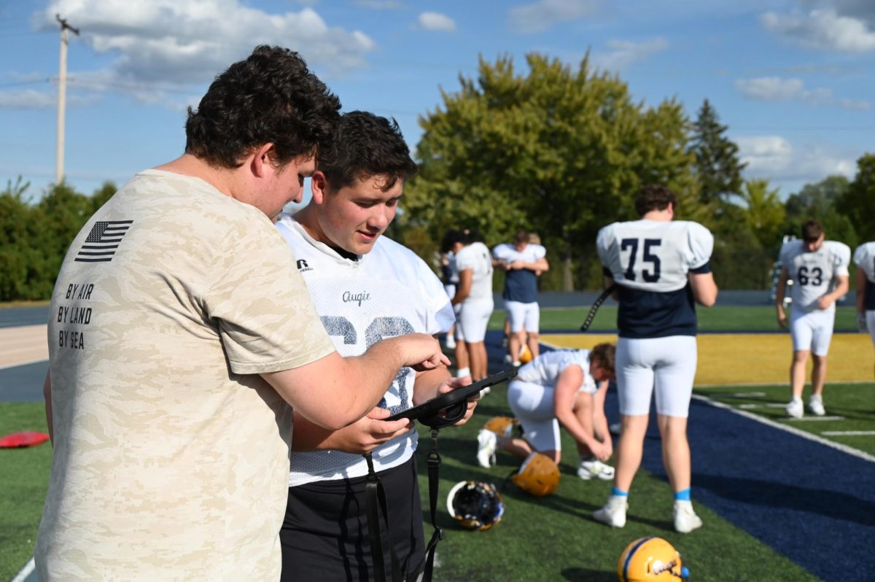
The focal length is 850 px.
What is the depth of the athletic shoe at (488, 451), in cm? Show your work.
Opposite edges: (487, 429), (485, 468)
Real span across the line of sight ≈ 33.2 cm
Apparent span = sqrt((487 - 485)^2 + (468 - 429)^2) = 39 px
Distance = focal length * real span / apparent span = 850 * 33.2 / 39 = 723.6 cm
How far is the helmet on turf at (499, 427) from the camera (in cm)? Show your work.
Opposite edges: (483, 425), (515, 425)
Real span across the line of sight ≈ 28.2 cm
Apparent span = 515 - 483 = 32 px
Distance = focal length * real span / apparent span = 850 * 28.2 / 32 = 749.1 cm
